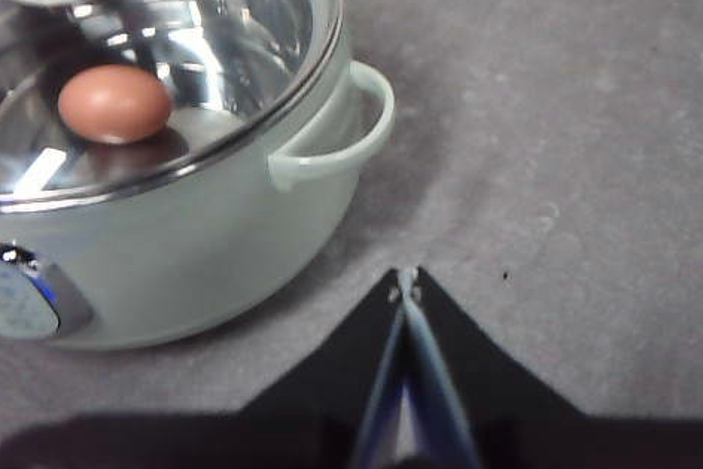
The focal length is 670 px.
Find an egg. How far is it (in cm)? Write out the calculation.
Position in the image: (115, 103)
Edge pixels: (115, 64), (115, 145)
Size in pixels = 145 - 64 = 81 px
Actual size ≈ 4.4 cm
Distance = focal length * actual size / size in pixels = 670 * 4.4 / 81 = 36.4 cm
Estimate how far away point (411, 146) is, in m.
0.449
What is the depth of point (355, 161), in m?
0.289
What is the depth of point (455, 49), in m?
0.513
